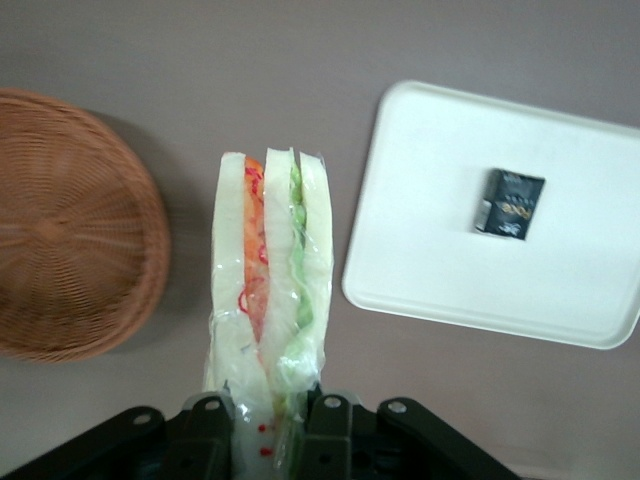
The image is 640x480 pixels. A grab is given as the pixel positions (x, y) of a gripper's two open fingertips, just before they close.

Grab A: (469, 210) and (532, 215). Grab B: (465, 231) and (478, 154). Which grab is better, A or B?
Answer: A

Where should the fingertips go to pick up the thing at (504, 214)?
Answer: [[493, 237], [513, 167]]

